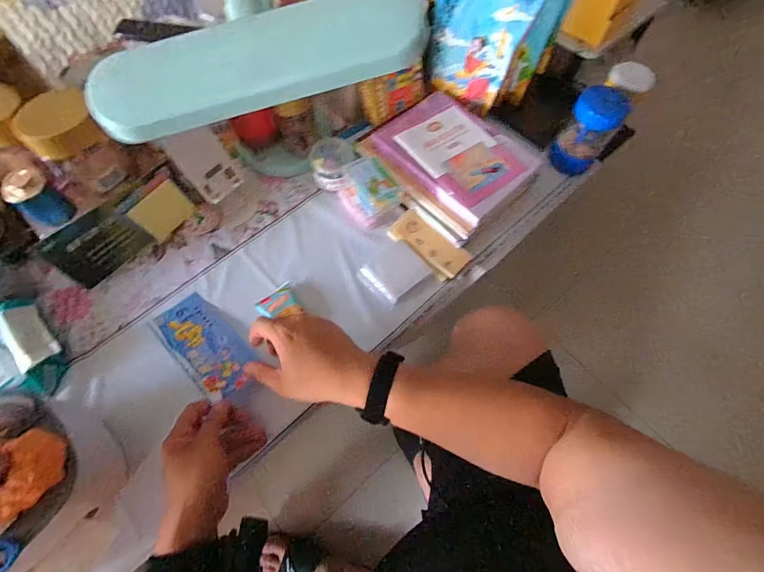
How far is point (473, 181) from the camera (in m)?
0.62
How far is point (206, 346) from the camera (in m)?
0.52
